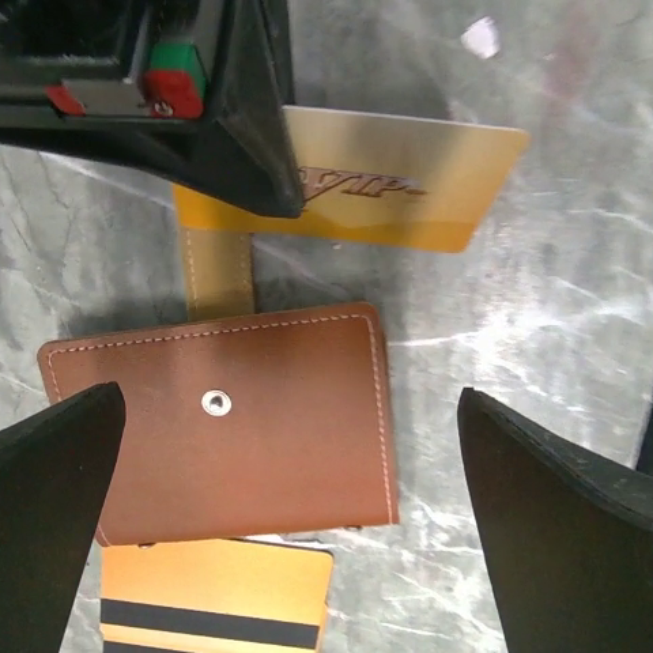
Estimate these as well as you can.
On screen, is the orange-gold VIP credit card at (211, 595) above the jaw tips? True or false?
false
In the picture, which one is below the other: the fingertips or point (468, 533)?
point (468, 533)
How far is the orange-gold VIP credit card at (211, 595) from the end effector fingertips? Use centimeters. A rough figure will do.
12
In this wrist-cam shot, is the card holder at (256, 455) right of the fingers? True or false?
false
